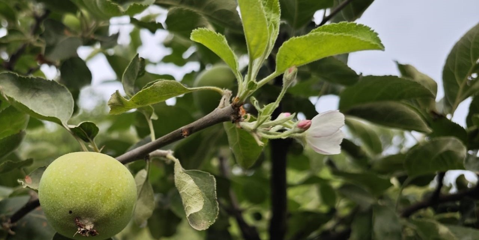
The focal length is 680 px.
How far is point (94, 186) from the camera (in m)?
0.398
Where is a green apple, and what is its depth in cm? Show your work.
Pixel: (212, 80)
Edge pixels: (198, 108), (226, 65)
Size in the image = √((226 − 198)² + (108 − 65)²) = 51 px
Real size ≈ 4.6 cm
Distance = focal length × real size ÷ size in the image = 680 × 4.6 ÷ 51 = 61.3 cm
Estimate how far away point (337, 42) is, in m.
0.394
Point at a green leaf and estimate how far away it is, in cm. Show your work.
Pixel: (148, 95)
Edge pixels: (108, 105), (203, 87)
Size in the image = √((203 − 108)² + (105 − 87)²) = 97 px
Real size ≈ 6.0 cm
Distance = focal length × real size ÷ size in the image = 680 × 6.0 ÷ 97 = 42.1 cm
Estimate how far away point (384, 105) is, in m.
0.601
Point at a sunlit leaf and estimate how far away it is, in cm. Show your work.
Pixel: (326, 44)
Edge pixels: (275, 57), (375, 33)
Size in the image = √((375 − 275)² + (57 − 33)²) = 103 px
Real size ≈ 6.1 cm
Distance = focal length × real size ÷ size in the image = 680 × 6.1 ÷ 103 = 40.3 cm
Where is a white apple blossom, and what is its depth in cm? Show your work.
Pixel: (324, 132)
Edge pixels: (316, 152), (333, 110)
Size in the image = √((333 − 316)² + (152 − 110)²) = 45 px
Real size ≈ 2.8 cm
Distance = focal length × real size ÷ size in the image = 680 × 2.8 ÷ 45 = 42.3 cm
